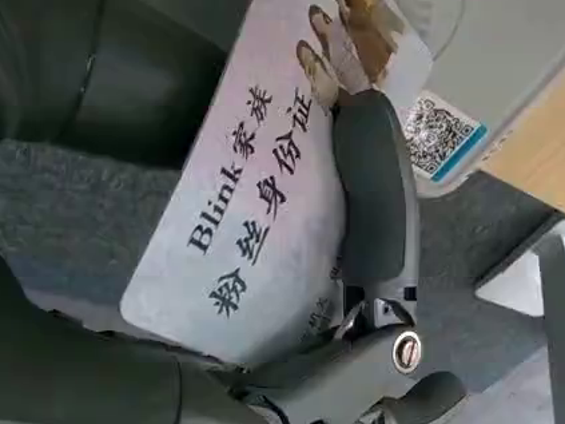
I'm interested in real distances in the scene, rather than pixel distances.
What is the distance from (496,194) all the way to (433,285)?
0.332 m

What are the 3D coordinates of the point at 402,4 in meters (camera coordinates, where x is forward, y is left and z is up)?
(0.134, -0.028, 0.048)

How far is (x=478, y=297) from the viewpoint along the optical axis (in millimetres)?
1549

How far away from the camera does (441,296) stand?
154.8 cm

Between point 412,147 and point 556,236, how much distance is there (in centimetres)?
139.2

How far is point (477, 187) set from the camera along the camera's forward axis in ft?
4.231

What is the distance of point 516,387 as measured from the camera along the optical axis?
76.14 inches

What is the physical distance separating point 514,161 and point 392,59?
97 mm

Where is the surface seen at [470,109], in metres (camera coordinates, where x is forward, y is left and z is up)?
(0.153, -0.051, 0.028)

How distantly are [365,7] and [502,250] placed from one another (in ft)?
4.706

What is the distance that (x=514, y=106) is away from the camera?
0.154 m

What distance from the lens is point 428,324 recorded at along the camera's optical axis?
162.7cm

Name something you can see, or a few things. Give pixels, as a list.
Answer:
- card (258,181)

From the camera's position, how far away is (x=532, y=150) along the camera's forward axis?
205 millimetres

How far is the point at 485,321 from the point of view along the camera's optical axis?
1646 millimetres
